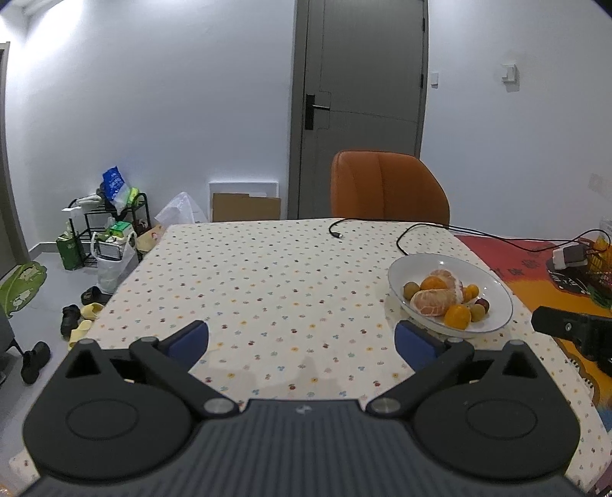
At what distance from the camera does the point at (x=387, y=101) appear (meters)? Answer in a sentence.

In this image, the depth of the point at (x=387, y=101) is roughly 1.60 m.

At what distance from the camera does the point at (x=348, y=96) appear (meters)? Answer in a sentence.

In this image, the depth of the point at (x=348, y=96) is roughly 1.58 m.

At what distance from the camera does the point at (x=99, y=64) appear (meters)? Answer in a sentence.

In this image, the depth of the point at (x=99, y=64) is roughly 1.24 m.

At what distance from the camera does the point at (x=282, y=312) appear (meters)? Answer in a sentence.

In this image, the depth of the point at (x=282, y=312) is roughly 0.38 m.

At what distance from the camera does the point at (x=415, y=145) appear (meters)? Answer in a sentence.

In this image, the depth of the point at (x=415, y=145) is roughly 1.75 m.

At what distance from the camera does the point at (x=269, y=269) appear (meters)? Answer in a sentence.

In this image, the depth of the point at (x=269, y=269) is roughly 0.47 m.

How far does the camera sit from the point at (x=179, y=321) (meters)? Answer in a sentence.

From the viewpoint of this photo, the point at (x=179, y=321) is 0.35 m away.

